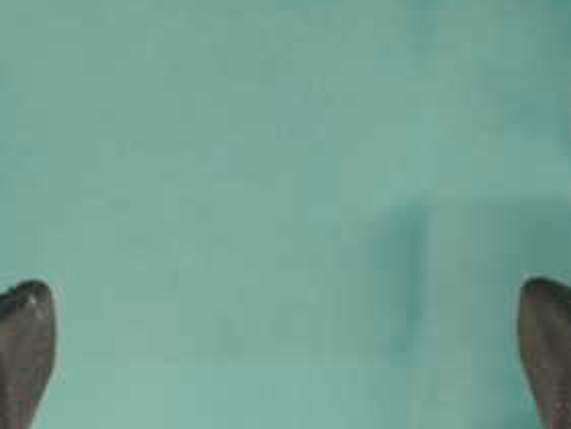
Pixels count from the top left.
I want to know how far the surface at (64,279) is from the camera. Roughly is fine. Reply in plain English.
17 inches.
For this image, determine the depth of the surface at (118,222). Roughly is fine. Reply in plain English.
16 inches or so.
What is the depth value of the surface at (214,108)? Roughly is fine. Reply in plain English.
Its depth is about 16 inches.
What's the distance to the surface at (120,261) from the camera position? Roughly is fine. Reply in plain English.
Its depth is about 16 inches.
camera to the surface at (216,216) distance pls
Roughly is fine. Reply in plain English.
Roughly 16 inches from the viewpoint.
